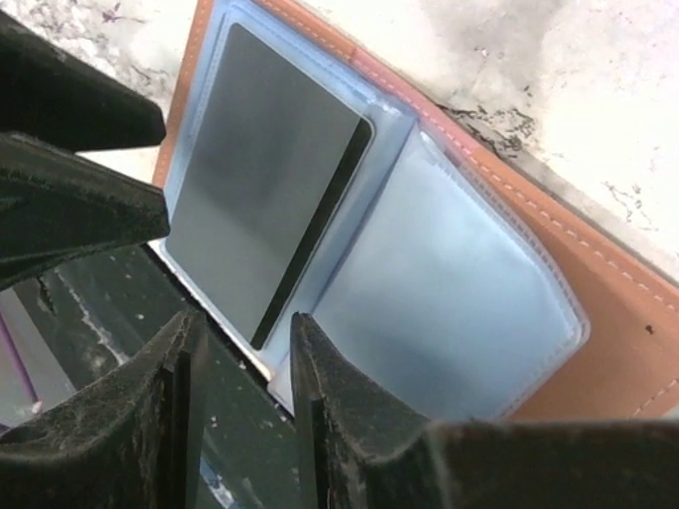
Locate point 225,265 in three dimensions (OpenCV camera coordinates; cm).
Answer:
(-3.7, 0.3, 18.1)

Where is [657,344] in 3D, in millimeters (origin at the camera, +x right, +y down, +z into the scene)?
(58, 17, 114)

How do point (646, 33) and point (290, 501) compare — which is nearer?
point (646, 33)

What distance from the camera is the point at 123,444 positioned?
6.5cm

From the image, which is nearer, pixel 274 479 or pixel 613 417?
pixel 613 417

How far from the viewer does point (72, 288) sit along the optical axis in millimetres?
289

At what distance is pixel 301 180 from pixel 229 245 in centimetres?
3.8

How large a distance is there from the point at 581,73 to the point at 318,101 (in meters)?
0.059

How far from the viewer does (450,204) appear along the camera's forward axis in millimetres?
128

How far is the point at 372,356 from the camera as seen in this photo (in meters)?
0.151

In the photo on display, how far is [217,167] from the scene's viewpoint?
17.2cm

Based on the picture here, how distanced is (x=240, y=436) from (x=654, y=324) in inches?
6.05

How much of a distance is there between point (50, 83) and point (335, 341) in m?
0.101

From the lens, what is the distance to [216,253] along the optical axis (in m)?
0.183

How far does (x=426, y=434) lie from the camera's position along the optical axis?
3.4cm

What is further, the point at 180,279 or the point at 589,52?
the point at 180,279

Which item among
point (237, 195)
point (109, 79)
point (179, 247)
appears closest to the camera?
point (109, 79)

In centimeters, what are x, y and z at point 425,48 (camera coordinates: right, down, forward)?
(1.9, -4.7, 13.4)

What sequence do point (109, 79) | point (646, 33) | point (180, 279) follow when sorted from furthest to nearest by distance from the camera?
point (180, 279), point (109, 79), point (646, 33)

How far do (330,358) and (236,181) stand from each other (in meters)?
0.079

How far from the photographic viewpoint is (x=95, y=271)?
27.1 centimetres

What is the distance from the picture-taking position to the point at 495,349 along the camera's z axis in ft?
0.415
